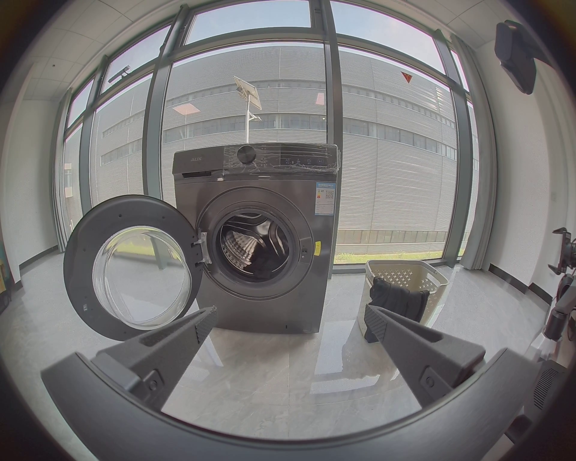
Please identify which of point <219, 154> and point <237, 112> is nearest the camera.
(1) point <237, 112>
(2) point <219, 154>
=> 2
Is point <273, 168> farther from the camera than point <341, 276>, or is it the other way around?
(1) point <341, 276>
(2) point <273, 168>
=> 1
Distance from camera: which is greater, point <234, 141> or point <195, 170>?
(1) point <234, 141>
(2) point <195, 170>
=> 1
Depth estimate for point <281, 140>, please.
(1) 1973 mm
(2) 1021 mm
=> 2
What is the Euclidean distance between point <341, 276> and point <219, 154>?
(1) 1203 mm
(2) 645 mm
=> 1
